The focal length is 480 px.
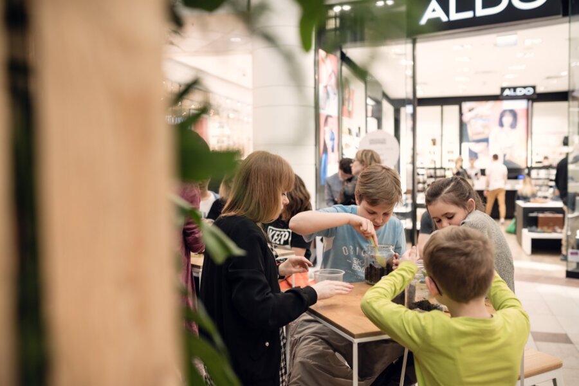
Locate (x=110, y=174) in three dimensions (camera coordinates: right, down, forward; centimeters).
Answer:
(-9, -1, 24)

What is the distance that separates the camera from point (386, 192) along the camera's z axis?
2.45 m

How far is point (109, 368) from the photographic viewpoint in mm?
235

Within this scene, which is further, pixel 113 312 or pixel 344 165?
pixel 344 165

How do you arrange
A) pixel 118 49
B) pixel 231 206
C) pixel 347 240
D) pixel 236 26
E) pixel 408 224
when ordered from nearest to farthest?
pixel 118 49, pixel 236 26, pixel 231 206, pixel 347 240, pixel 408 224

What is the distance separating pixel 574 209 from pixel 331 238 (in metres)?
4.91

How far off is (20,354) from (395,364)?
221cm

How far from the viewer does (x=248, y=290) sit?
65.7 inches

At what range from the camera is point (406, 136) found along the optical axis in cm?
723

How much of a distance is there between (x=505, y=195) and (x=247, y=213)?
13172 mm

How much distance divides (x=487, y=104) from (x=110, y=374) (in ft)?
57.1

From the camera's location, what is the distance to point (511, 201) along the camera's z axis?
44.6 ft

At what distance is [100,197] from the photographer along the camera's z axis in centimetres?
23

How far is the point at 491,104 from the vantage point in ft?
52.5

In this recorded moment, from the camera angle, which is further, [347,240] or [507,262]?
[347,240]

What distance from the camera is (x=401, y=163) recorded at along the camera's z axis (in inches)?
281

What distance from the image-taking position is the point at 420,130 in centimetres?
1695

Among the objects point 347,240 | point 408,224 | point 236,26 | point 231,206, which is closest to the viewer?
point 236,26

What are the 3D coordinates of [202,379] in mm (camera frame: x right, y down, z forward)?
(-86, 183, 476)

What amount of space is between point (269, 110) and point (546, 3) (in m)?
6.43

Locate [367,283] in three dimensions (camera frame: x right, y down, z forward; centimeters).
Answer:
(40, 47, 252)

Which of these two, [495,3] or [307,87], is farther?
[495,3]

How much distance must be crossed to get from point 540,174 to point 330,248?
14.3 metres
